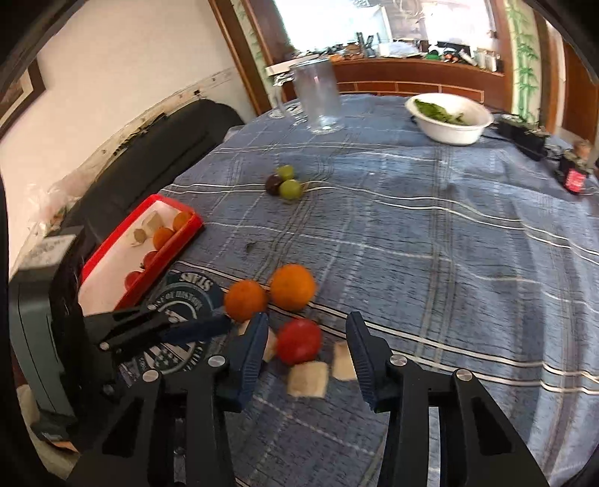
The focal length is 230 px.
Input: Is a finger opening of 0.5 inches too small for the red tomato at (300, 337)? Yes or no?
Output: Yes.
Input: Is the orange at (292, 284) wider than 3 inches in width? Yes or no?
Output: No.
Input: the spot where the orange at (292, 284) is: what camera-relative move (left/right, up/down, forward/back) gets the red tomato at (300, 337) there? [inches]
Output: 0.3 to the left, 1.2 up and 1.0 forward
